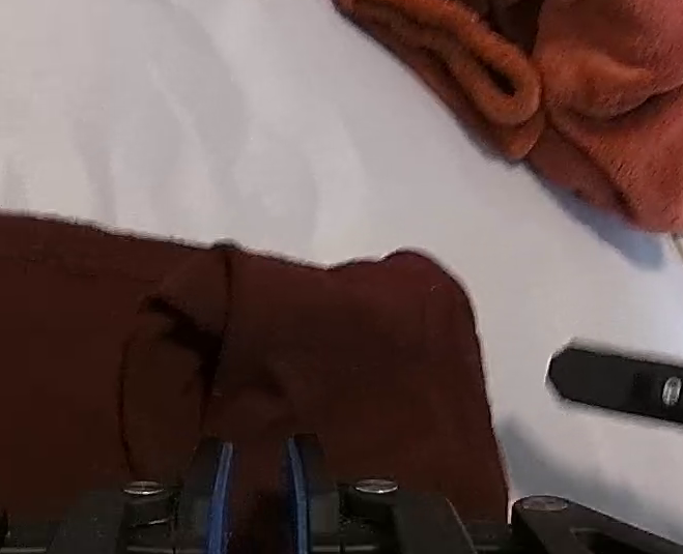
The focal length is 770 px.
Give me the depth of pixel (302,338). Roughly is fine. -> 19 cm.
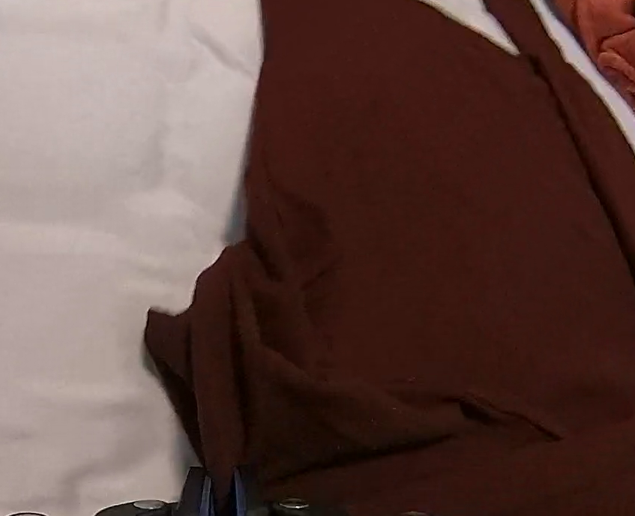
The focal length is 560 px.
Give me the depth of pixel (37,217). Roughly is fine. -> 20 cm.
